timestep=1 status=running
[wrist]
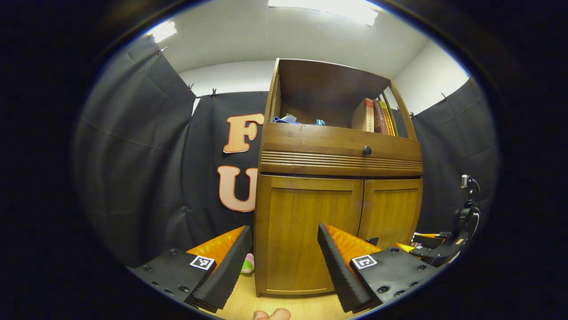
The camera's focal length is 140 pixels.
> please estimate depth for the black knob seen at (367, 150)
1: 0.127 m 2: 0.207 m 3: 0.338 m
3
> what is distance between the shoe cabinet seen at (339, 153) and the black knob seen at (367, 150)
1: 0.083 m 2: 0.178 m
1
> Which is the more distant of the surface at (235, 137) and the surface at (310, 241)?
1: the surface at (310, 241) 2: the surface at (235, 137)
2
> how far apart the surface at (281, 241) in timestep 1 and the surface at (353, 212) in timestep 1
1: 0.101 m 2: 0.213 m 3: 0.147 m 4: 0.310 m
2
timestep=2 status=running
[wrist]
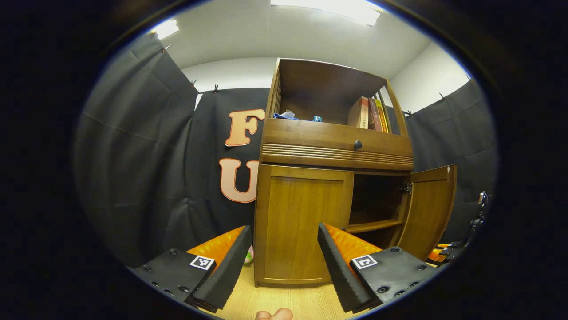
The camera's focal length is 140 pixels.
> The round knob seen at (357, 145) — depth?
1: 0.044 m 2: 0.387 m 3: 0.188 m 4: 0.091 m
2
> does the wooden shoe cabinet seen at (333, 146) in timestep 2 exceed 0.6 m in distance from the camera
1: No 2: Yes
1
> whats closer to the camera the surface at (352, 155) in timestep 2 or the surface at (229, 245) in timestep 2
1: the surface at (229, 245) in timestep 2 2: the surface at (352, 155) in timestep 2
1
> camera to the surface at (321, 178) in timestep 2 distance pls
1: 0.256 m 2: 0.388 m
2
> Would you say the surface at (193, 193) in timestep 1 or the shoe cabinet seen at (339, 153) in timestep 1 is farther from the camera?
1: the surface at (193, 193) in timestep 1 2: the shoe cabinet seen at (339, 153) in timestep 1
1
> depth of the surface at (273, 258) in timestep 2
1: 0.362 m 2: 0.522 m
1
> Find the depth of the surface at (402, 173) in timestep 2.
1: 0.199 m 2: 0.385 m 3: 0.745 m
2
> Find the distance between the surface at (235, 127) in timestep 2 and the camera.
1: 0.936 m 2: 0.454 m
1
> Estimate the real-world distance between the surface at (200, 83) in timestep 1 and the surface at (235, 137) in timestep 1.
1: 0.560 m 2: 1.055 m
2
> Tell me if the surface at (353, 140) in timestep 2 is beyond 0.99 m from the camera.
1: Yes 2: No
2
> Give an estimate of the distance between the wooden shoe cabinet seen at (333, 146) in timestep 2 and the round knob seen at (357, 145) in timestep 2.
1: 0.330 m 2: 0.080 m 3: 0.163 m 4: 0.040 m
2
